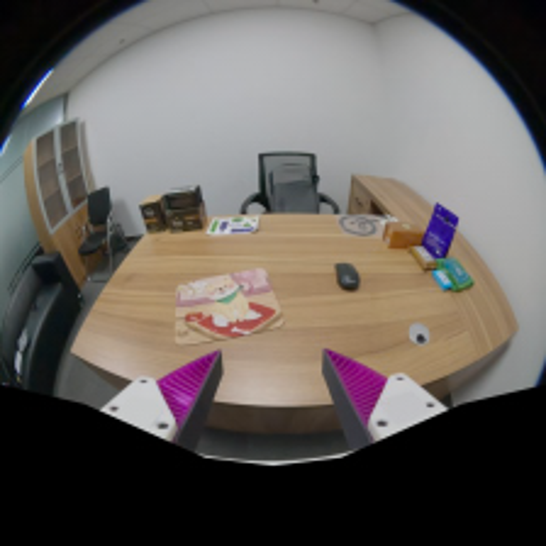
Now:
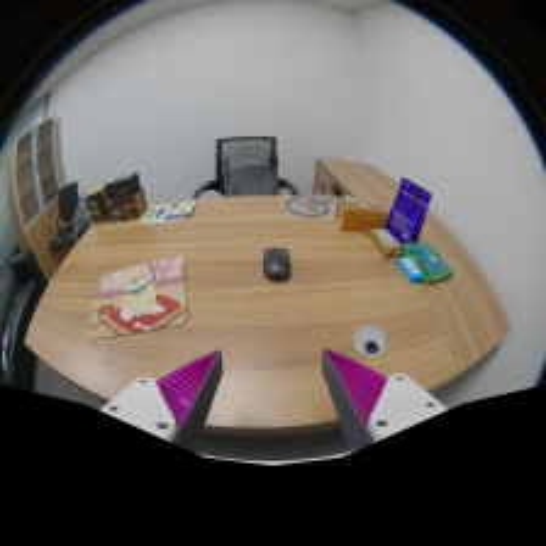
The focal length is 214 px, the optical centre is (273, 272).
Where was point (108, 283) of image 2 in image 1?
[189, 292]
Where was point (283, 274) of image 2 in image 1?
[355, 285]
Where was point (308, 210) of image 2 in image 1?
[359, 229]
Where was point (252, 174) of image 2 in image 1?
[295, 189]
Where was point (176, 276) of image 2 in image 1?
[264, 286]
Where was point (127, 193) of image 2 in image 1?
[190, 205]
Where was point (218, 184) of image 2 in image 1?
[262, 197]
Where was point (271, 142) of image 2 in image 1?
[311, 159]
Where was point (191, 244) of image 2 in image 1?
[267, 258]
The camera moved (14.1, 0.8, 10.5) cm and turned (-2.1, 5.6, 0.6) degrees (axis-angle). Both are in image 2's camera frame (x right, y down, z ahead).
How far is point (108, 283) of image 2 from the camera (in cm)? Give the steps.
Match in image 1: (189, 292)
Lens distortion: too large to triangulate
Depth by eye ≈ 42.1 cm
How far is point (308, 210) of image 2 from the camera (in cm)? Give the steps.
Match in image 1: (359, 229)
Lens distortion: too large to triangulate
Depth by eye ≈ 69.8 cm
